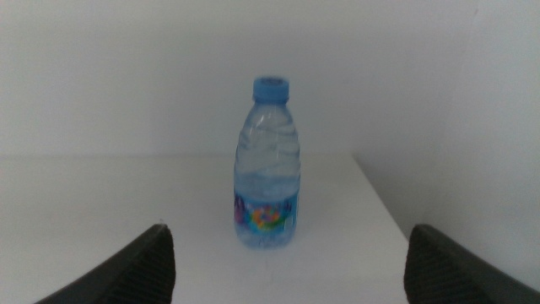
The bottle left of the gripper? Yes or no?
yes
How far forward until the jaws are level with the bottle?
22.2 cm
